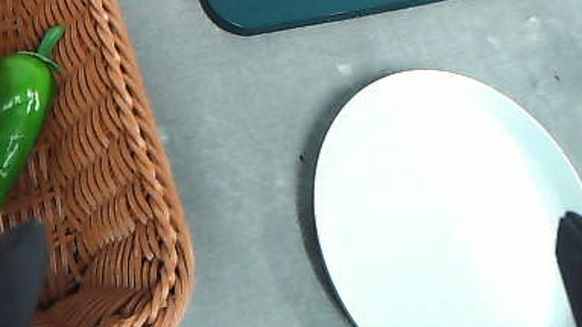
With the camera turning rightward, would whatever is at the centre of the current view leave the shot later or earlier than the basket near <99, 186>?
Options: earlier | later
later
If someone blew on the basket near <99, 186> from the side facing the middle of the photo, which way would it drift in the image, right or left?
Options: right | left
left
